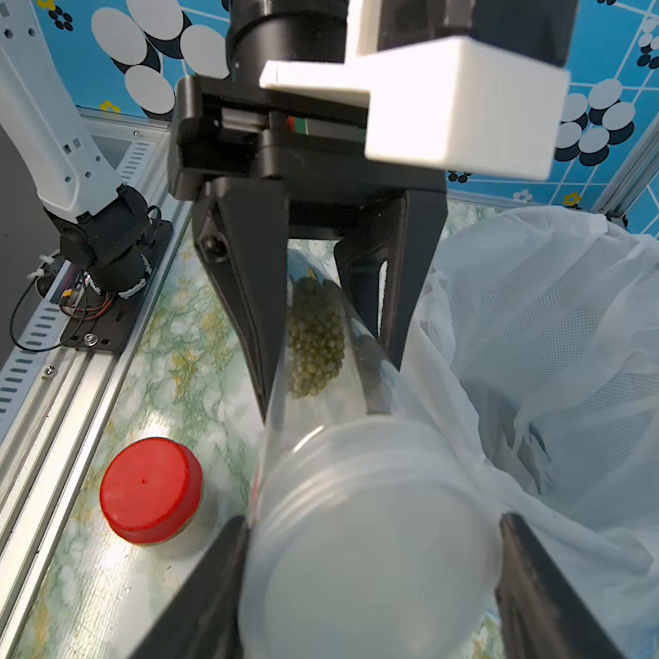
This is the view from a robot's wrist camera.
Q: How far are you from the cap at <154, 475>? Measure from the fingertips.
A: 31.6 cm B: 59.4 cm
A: A
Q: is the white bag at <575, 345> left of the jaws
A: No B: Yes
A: A
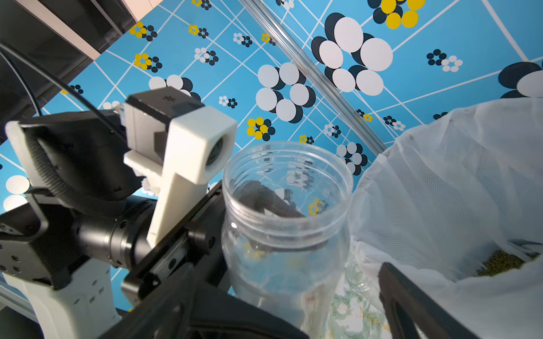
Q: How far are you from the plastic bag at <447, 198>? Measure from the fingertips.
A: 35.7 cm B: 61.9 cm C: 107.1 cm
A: A
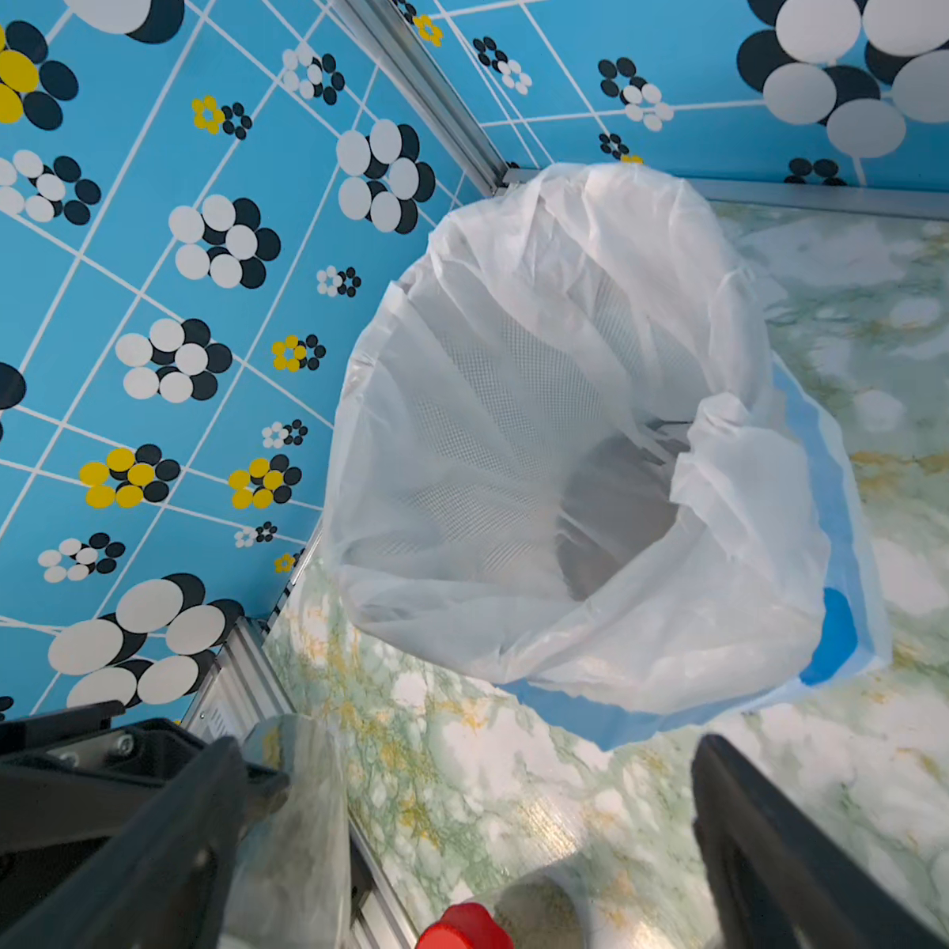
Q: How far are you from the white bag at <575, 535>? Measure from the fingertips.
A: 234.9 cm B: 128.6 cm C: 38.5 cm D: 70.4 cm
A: C
